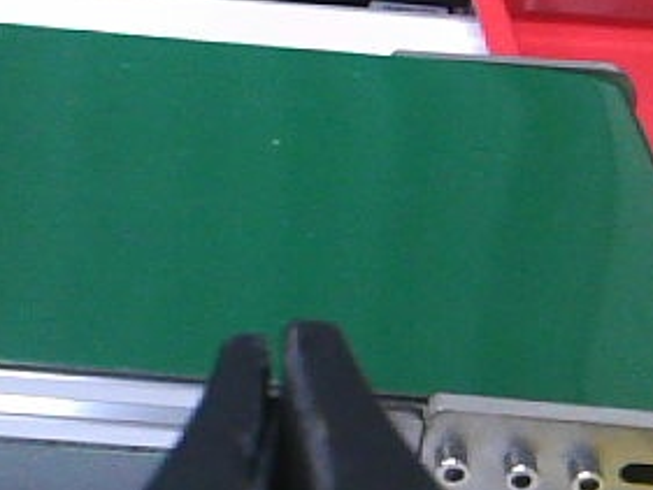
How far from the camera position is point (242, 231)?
28.8 centimetres

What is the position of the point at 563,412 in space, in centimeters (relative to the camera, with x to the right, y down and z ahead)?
(4.9, 3.4, 24.8)

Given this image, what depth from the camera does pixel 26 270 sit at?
26.7cm

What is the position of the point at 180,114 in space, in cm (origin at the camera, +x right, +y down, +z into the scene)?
(-4.2, -3.7, 32.6)

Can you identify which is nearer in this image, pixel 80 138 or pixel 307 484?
pixel 307 484

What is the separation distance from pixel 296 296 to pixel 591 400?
0.069 m

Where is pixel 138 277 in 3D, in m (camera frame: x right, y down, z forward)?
(-0.044, 0.008, 0.270)

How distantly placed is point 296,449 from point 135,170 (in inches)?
8.61

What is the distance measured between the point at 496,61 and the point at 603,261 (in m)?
0.100

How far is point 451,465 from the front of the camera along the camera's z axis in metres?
0.250

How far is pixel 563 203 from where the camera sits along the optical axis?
31.1 centimetres

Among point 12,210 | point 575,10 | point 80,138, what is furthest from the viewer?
point 575,10

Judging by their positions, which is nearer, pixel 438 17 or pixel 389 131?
pixel 389 131

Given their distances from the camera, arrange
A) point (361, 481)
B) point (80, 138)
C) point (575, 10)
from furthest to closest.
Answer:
1. point (575, 10)
2. point (80, 138)
3. point (361, 481)

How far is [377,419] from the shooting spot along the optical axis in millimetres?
96

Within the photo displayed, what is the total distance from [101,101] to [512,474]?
0.157 meters

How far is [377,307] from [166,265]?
0.168 feet

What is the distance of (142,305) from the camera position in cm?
26.3

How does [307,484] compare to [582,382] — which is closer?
[307,484]

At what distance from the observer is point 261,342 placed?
0.110 m

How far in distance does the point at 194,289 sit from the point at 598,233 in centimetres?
10.7

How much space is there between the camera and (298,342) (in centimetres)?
11.2

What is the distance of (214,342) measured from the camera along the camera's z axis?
256 millimetres
